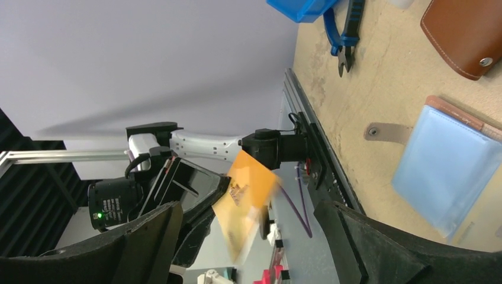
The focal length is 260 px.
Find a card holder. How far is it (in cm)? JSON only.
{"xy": [450, 162], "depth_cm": 20.7}
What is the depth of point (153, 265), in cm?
10.3
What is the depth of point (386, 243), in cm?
7.5
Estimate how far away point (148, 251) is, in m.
0.099
